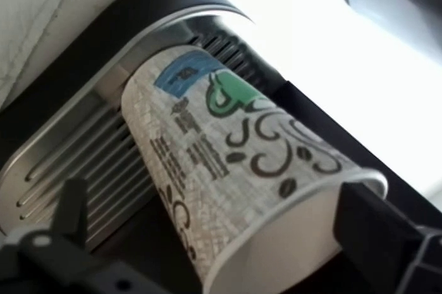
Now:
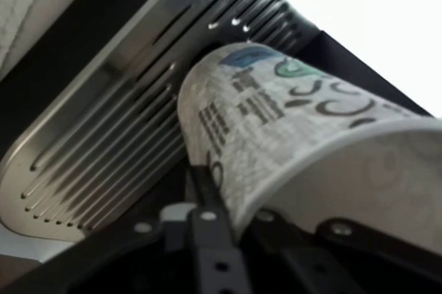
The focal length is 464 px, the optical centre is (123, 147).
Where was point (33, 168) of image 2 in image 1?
[27, 179]
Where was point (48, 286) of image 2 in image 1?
on the gripper
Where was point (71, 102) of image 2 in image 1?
[61, 123]
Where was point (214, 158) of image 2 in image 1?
moved
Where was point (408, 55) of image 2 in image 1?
[394, 114]
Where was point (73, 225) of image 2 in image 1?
hidden
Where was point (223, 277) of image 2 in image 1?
on the gripper
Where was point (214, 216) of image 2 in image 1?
on the gripper
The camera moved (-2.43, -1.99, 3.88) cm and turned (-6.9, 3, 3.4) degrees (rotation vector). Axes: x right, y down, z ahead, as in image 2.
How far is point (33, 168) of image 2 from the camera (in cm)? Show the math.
Match in image 1: (27, 179)
Lens distortion: small
Without the rotation = (27, 179) rotated by (6.9, -3, -3.4) degrees = (2, 130)
Parallax in y = 130 - 168 = -38 px
Pixels from centre = 130 - 147 = -17 px
Depth = (focal length × move down - pixels from centre × move ahead) / parallax = (464 × (-1.99) - (-17) × 3.88) / (-38) = (-923.36 - (-65.96)) / (-38) = -857.4 / (-38) = 22.6 cm
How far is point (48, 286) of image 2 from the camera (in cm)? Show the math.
Match in image 1: it moves with the camera, so can't triangulate
Depth ≈ 9.7 cm
